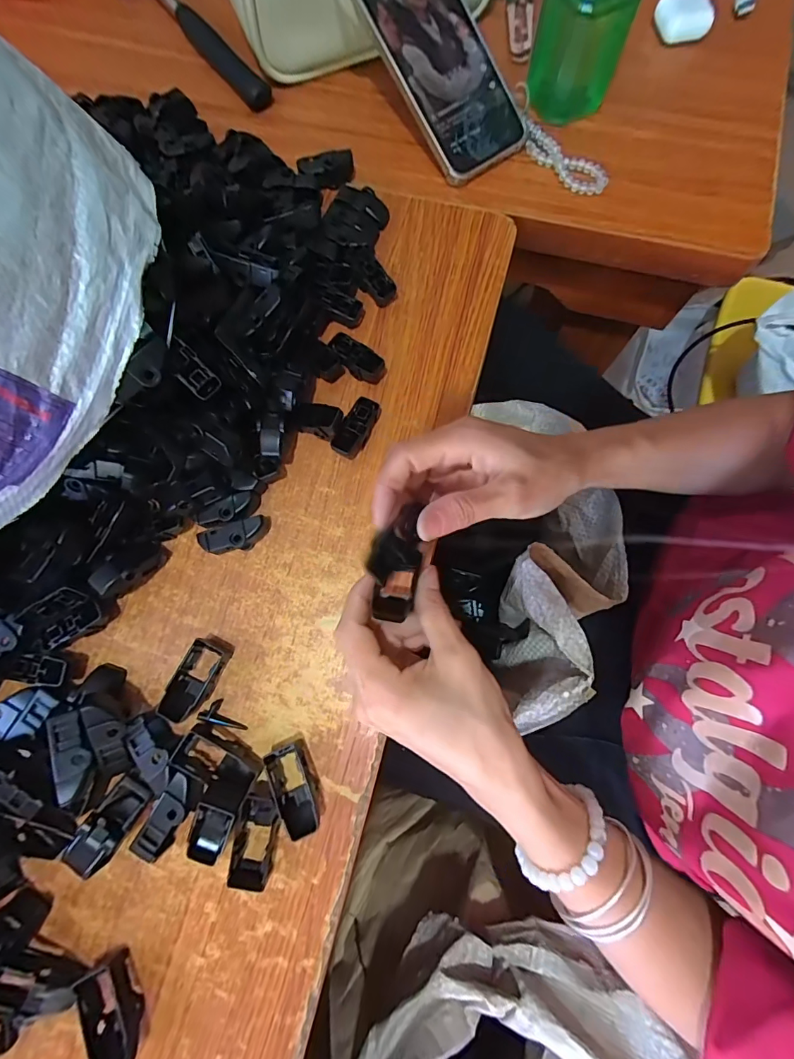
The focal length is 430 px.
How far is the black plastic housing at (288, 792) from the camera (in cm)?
26.6
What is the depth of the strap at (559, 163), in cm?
36.9
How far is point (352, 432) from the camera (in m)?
0.302
